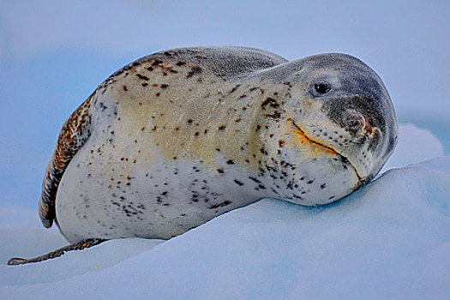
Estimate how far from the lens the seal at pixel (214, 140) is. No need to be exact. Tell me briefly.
Approximately 2.3 metres.
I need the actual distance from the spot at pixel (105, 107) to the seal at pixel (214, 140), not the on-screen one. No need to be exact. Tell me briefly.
roughly 0.5 metres
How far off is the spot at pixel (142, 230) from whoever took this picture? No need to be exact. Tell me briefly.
Depth: 2.5 metres.
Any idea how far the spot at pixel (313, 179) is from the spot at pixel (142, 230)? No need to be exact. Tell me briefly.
approx 0.7 metres
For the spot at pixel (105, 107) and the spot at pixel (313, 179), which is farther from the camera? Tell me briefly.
the spot at pixel (105, 107)
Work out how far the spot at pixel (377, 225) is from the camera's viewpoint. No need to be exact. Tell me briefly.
Approximately 2.0 metres.
